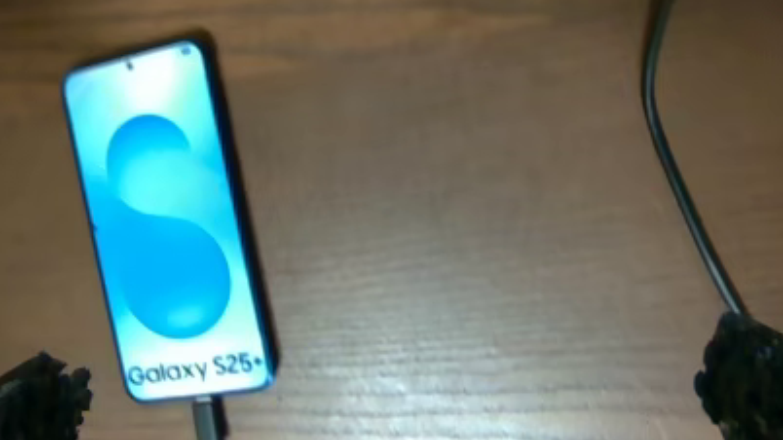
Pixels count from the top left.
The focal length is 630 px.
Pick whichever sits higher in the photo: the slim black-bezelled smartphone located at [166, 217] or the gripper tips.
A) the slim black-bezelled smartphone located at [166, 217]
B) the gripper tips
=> A
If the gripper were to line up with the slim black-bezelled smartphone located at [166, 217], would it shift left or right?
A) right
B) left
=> B
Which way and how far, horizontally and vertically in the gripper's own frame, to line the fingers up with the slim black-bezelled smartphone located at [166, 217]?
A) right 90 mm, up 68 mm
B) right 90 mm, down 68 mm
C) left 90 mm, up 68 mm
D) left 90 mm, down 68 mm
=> D
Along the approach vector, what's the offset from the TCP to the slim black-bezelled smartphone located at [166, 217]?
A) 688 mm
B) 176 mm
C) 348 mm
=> B
